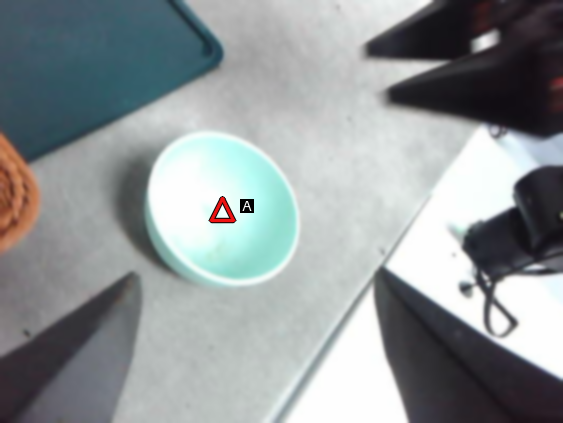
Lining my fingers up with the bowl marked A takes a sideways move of 3.3 centimetres to the left.
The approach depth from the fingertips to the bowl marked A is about 26.8 centimetres.
